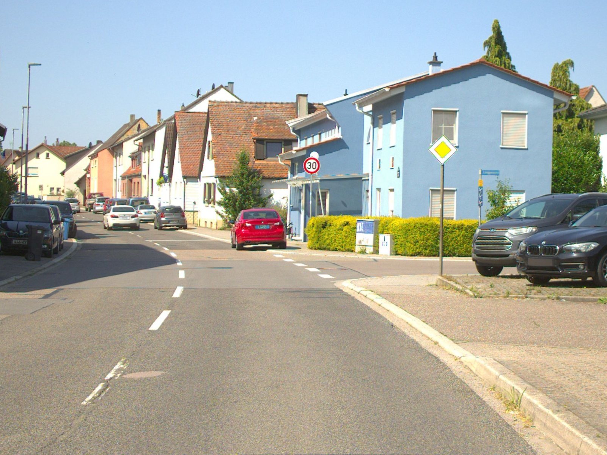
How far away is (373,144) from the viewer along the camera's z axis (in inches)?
2191

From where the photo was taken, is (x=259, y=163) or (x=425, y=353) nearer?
(x=425, y=353)

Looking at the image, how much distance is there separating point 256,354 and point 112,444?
4.84 metres

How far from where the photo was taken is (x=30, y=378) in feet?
37.7

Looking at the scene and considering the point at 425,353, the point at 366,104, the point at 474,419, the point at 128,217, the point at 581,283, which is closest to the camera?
the point at 474,419

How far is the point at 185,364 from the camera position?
40.4ft

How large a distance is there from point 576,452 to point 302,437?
177cm

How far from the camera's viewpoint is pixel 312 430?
29.1 feet

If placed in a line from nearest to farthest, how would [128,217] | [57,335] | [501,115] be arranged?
[57,335] → [501,115] → [128,217]

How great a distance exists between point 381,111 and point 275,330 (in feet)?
129

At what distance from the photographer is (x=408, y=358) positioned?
41.7 ft

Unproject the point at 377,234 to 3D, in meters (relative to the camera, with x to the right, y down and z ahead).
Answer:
(2.39, 0.23, 41.97)

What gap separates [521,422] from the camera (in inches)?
360

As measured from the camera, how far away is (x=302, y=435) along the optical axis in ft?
28.5

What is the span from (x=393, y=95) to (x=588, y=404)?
38.3 metres

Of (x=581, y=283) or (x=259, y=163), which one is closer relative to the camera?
(x=581, y=283)

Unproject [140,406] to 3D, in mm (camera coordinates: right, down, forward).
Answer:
(-1235, 1351, 9886)

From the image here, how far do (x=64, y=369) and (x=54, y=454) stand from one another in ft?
14.3

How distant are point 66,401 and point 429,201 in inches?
1409

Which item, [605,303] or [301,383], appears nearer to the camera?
[301,383]

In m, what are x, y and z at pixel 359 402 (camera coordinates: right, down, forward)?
(0.43, 1.34, 10.03)

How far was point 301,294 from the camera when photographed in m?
22.0

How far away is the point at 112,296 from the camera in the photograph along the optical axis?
21671 millimetres
